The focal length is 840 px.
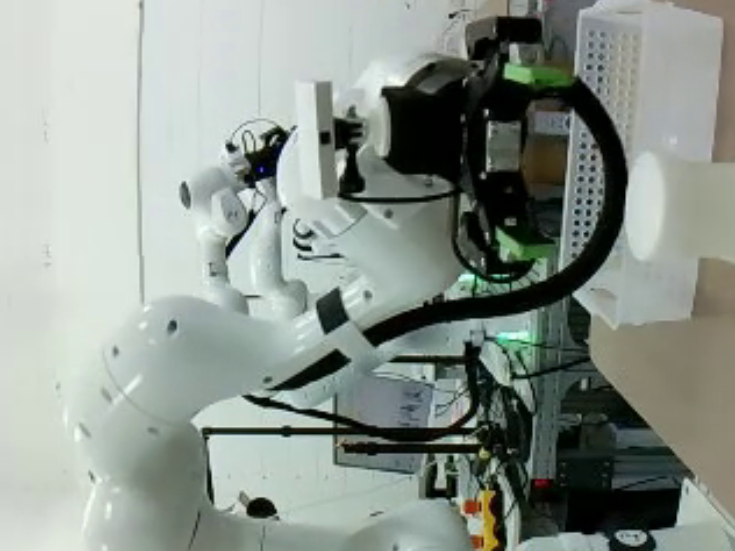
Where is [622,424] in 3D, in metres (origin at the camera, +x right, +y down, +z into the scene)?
(0.703, 0.403, 2.219)

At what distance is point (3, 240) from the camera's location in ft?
15.287

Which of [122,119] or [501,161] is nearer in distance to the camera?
[501,161]

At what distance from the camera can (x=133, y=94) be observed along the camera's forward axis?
4.580m

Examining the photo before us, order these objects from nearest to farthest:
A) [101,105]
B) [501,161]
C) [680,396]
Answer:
[501,161], [680,396], [101,105]

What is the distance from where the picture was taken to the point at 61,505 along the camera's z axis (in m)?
4.862

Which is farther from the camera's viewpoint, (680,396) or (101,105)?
(101,105)

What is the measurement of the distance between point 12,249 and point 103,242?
1.844 ft

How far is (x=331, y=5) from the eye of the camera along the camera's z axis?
4614 millimetres

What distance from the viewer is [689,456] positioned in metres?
0.698

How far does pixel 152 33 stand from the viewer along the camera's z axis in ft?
14.893

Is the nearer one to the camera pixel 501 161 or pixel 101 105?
pixel 501 161

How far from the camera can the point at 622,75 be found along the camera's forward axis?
0.829 metres

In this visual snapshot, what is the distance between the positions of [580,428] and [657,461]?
0.231m

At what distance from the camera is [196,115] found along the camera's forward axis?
184.03 inches

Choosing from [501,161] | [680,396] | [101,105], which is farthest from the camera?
[101,105]

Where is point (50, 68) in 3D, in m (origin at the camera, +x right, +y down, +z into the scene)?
(-1.809, -1.211, 4.495)

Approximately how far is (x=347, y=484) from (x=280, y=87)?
225.3 centimetres

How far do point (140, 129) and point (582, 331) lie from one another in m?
3.391

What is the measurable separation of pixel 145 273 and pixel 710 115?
4446 millimetres

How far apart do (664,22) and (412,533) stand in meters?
0.577

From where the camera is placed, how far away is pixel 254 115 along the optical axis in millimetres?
4717

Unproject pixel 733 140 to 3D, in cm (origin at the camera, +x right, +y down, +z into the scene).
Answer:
(29.3, -11.6, 63.1)
